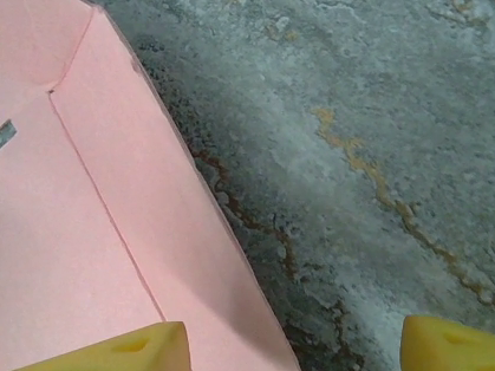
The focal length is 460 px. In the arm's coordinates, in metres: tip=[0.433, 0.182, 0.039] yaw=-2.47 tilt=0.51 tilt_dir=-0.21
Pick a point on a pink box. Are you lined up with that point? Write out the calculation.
Pink box: pixel (71, 241)
Spot straight below the gripper: (322, 305)
Error right in the image ≈ -0.077 m
Error up in the image ≈ 0.011 m
Image right, in the arm's axes = (cos(yaw), sin(yaw)) = (cos(-2.47), sin(-2.47)) = (-0.783, -0.622)
Image up, in the arm's axes = (-sin(yaw), cos(yaw)) = (0.622, -0.783)
Move = error right * image right + error up * image up = -0.077 * (-0.783, -0.622) + 0.011 * (0.622, -0.783) = (0.067, 0.039) m
Target = tip + move = (0.433, 0.182) + (0.067, 0.039) = (0.500, 0.221) m
Distance to move = sqrt(0.067^2 + 0.039^2) = 0.078 m
Lined up (within 0.02 m)? 0.078 >= 0.02, so no
